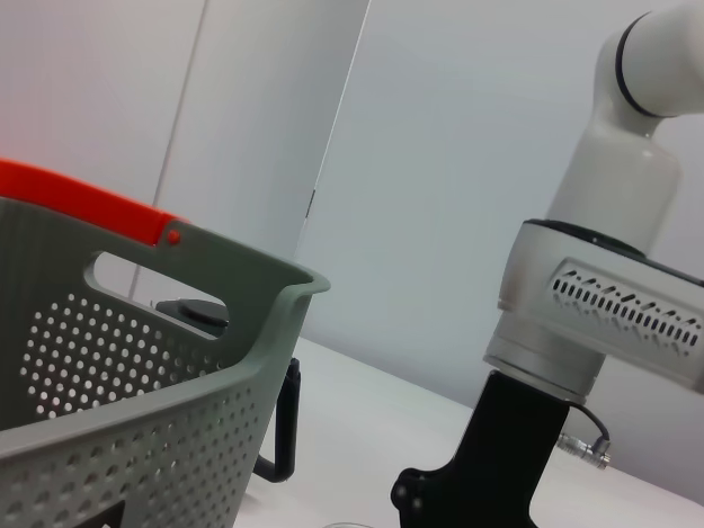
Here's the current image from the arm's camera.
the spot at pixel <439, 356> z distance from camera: 38.1 inches.
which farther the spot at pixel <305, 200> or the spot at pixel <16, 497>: The spot at pixel <305, 200>.
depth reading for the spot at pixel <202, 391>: 10.5 inches.
